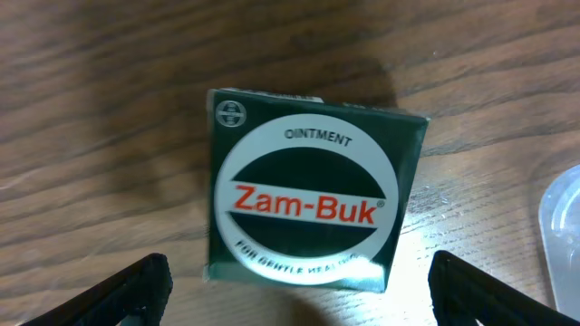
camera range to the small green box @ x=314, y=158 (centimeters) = 8.5
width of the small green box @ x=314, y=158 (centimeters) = 6.0
